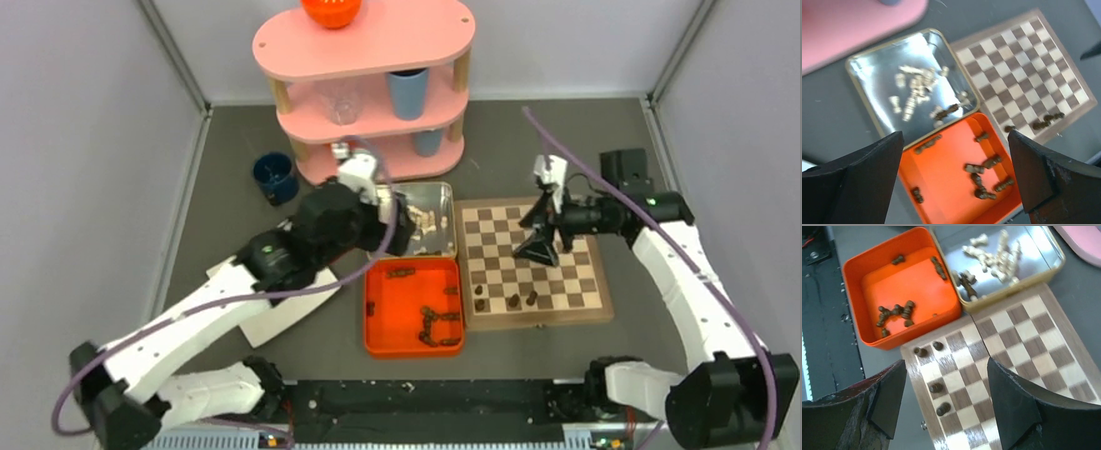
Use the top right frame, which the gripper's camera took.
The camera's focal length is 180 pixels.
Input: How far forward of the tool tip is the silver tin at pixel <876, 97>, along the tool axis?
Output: 167 millimetres
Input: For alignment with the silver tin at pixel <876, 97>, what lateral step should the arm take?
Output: 153 millimetres to the left
